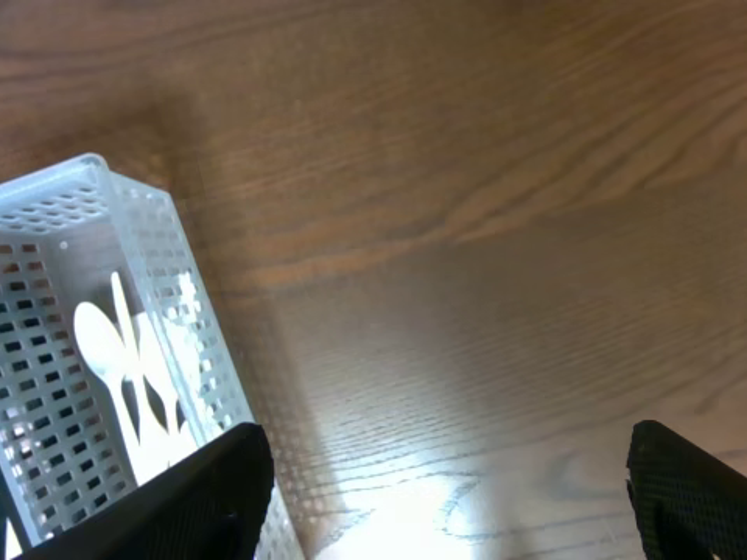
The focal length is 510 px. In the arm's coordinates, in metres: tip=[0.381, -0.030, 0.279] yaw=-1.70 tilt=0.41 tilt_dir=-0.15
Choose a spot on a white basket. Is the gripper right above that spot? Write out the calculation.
White basket: pixel (69, 224)
Going straight down, the gripper lands at: (439, 317)
Error right in the picture ≈ -0.275 m
Error up in the picture ≈ 0.069 m
Picture right, in the arm's axes = (cos(yaw), sin(yaw)) = (cos(-1.70), sin(-1.70)) = (-0.129, -0.992)
Picture up, in the arm's axes = (-sin(yaw), cos(yaw)) = (0.992, -0.129)
Move = error right * picture right + error up * picture up = -0.275 * (-0.129, -0.992) + 0.069 * (0.992, -0.129) = (0.104, 0.264) m
Goal = tip + move = (0.381, -0.030) + (0.104, 0.264) = (0.485, 0.234) m
Distance to move = sqrt(0.104^2 + 0.264^2) = 0.284 m
Lined up (within 0.02 m)? 0.284 >= 0.02, so no
